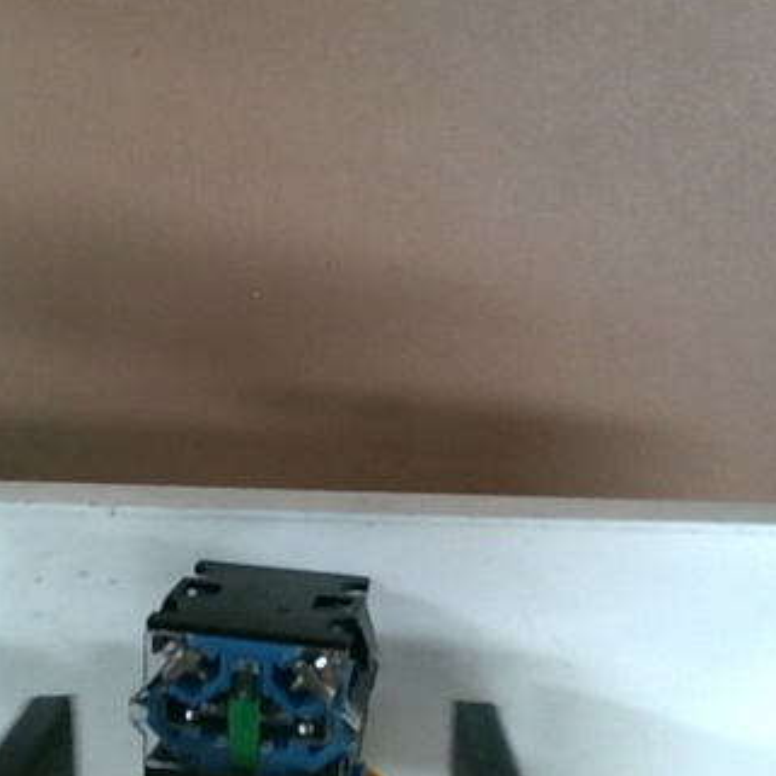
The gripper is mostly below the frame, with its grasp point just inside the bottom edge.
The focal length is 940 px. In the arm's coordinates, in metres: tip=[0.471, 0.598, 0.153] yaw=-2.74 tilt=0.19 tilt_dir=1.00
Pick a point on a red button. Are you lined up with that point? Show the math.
Red button: at (255, 750)
Going straight down, the gripper lands at: (268, 740)
Offset right in the image: about 0.001 m
Offset up in the image: about 0.008 m
Image right, in the arm's axes = (cos(yaw), sin(yaw)) = (cos(-2.74), sin(-2.74)) = (-0.920, -0.391)
Image up, in the arm's axes = (-sin(yaw), cos(yaw)) = (0.391, -0.920)
Move = offset right * image right + offset up * image up = 0.001 * (-0.920, -0.391) + 0.008 * (0.391, -0.920) = (0.002, -0.008) m
New position = tip + move = (0.471, 0.598) + (0.002, -0.008) = (0.473, 0.590) m
Distance to move = sqrt(0.002^2 + (-0.008)^2) = 0.008 m
Lined up (within 0.02 m)? 0.008 < 0.02, so yes
